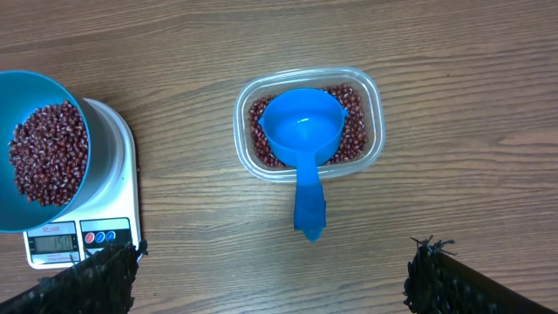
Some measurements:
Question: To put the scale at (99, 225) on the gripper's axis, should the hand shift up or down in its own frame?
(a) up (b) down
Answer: b

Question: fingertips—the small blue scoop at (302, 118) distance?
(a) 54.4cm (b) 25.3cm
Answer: b

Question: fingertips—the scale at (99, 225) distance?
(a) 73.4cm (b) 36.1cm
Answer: b

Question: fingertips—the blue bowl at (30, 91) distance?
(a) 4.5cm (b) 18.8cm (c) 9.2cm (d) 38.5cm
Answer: d

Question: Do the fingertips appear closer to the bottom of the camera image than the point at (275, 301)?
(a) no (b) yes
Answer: a

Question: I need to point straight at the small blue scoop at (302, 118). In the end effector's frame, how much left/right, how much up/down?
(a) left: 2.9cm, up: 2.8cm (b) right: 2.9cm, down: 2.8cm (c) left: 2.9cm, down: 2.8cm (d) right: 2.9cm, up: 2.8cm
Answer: b

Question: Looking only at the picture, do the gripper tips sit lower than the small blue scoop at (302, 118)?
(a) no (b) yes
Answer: b

